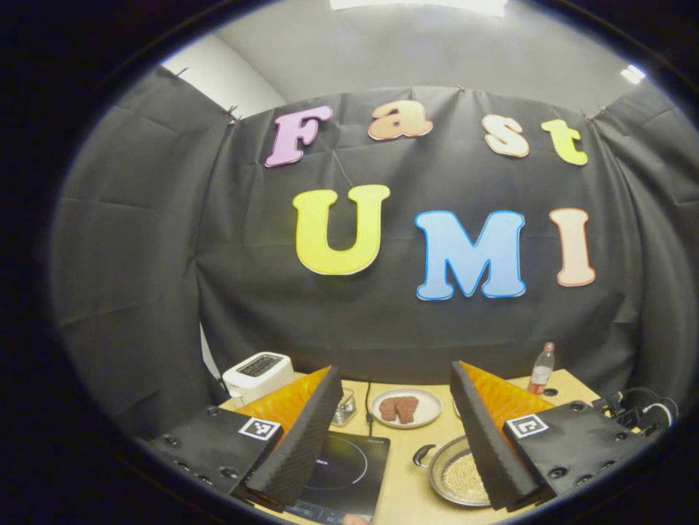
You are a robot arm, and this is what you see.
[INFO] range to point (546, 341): 0.554 m
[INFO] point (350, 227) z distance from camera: 0.800 m
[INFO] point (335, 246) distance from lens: 0.809 m
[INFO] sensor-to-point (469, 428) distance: 0.076 m
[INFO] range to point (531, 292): 0.597 m
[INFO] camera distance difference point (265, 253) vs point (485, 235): 0.187 m
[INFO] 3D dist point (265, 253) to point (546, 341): 1.108 m
